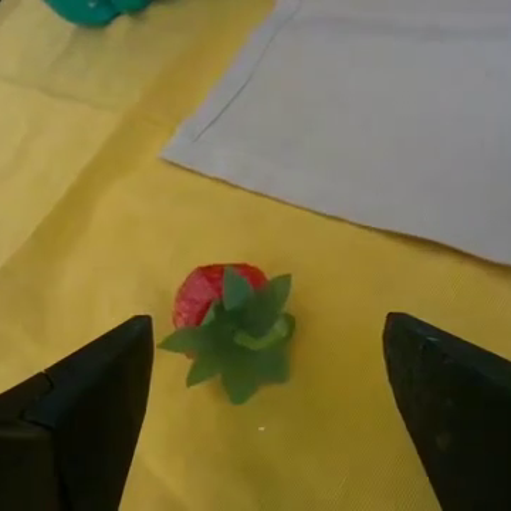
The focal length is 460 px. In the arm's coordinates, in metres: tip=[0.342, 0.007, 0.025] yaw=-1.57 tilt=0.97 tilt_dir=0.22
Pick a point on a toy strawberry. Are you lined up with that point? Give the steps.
Toy strawberry: pixel (230, 318)
Spot straight below the gripper: (282, 377)
Error right in the picture ≈ -0.009 m
Error up in the picture ≈ 0.011 m
Picture right, in the arm's axes = (cos(yaw), sin(yaw)) = (cos(-1.57), sin(-1.57)) = (0.001, -1.000)
Picture up, in the arm's axes = (-sin(yaw), cos(yaw)) = (1.000, 0.001)
Move = error right × picture right + error up × picture up = -0.009 × (0.001, -1.000) + 0.011 × (1.000, 0.001) = (0.011, 0.009) m
Goal = tip + move = (0.342, 0.007) + (0.011, 0.009) = (0.353, 0.016) m
Length of the move = √(0.011² + 0.009²) = 0.014 m
Lined up (within 0.02 m)? 0.014 < 0.02, so yes
